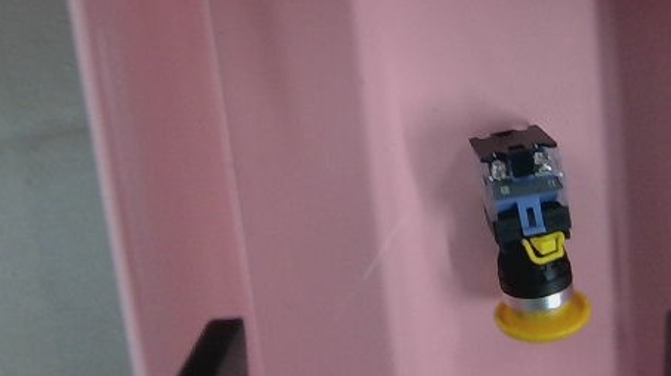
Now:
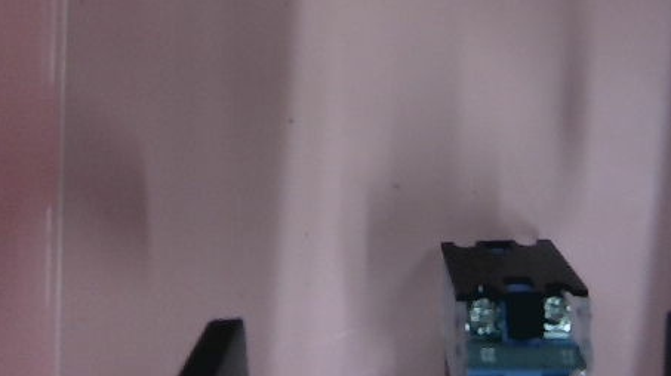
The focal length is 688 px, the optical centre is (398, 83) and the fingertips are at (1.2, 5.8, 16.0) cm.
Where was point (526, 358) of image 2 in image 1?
[528, 188]
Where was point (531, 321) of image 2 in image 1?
[526, 166]
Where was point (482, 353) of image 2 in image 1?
[501, 189]
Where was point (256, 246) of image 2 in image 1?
[354, 159]
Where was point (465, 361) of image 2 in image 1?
[493, 197]
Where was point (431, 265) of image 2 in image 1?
[466, 154]
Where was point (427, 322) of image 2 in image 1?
[469, 189]
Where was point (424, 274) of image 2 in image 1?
[463, 160]
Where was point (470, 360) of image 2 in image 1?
[495, 195]
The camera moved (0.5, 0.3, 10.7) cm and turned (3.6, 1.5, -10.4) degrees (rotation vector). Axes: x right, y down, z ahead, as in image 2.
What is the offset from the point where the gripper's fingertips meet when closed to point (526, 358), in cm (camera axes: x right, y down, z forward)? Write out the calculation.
Match in image 1: (528, 188)
Lens distortion: small
With the camera's turn undone = (528, 188) rotated by (-3.6, -1.5, 10.4) degrees = (486, 252)
Parallax in y = 252 − 358 = -106 px
Pixels from centre = 252 − 83 = 169 px
Depth = (focal length × move down − pixels from centre × move ahead) / parallax = (688 × 0.3 − 169 × 10.7) / (-106) = (206.4 − 1808.3) / (-106) = -1601.9 / (-106) = 15.1 cm
Right of the camera = (x − centre x) × depth / focal length = (526 − 398) × 15.1 / 688 = 2.8 cm
Down from the camera = (y − centre y) × depth / focal length = (358 − 83) × 15.1 / 688 = 6.0 cm
Offset = (right, down, depth) − fingertips = (2.8, 6.0, 15.1) − (1.2, 5.8, 16.0) = (1.6, 0.2, -0.9) cm
Between the fingers? yes
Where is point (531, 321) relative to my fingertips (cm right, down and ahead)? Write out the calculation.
Match in image 1: (526, 166)
Lens distortion: small
With the camera's turn undone = (526, 166) rotated by (-3.6, -1.5, 10.4) degrees = (488, 230)
Parallax in y = 230 − 321 = -91 px
Pixels from centre = 230 − 83 = 147 px
Depth = (focal length × move down − pixels from centre × move ahead) / parallax = (688 × 0.3 − 147 × 10.7) / (-91) = (206.4 − 1572.9) / (-91) = -1366.5 / (-91) = 15.0 cm
Right of the camera = (x − centre x) × depth / focal length = (531 − 398) × 15.0 / 688 = 2.9 cm
Down from the camera = (y − centre y) × depth / focal length = (321 − 83) × 15.0 / 688 = 5.2 cm
Offset = (right, down, depth) − fingertips = (2.9, 5.2, 15.0) − (1.2, 5.8, 16.0) = (1.7, -0.6, -1.0) cm
Between the fingers? yes
